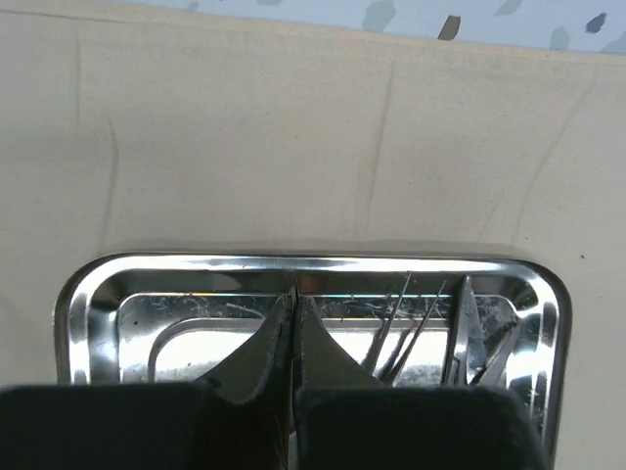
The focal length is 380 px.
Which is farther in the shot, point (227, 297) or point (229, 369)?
point (227, 297)

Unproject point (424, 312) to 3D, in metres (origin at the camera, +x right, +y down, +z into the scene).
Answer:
(0.053, 0.037, 0.191)

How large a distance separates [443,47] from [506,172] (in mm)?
67

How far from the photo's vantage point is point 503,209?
0.621 feet

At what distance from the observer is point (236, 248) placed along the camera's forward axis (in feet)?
0.595

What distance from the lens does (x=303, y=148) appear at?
0.178m

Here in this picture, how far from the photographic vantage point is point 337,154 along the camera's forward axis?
179 millimetres

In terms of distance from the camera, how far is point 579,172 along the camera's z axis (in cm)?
19.0

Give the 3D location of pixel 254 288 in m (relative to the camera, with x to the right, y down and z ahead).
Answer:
(-0.031, 0.024, 0.182)

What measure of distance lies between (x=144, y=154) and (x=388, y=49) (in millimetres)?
122

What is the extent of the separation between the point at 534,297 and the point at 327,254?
107 millimetres

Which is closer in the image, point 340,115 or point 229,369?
point 229,369

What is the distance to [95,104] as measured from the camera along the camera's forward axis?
16.8 centimetres

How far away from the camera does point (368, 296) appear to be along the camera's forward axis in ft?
0.615

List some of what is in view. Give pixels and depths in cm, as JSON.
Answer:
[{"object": "steel tray", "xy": [293, 262], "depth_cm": 18.2}]

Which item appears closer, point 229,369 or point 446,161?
point 229,369

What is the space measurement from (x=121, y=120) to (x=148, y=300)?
8.3 cm

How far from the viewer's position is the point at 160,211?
0.176m
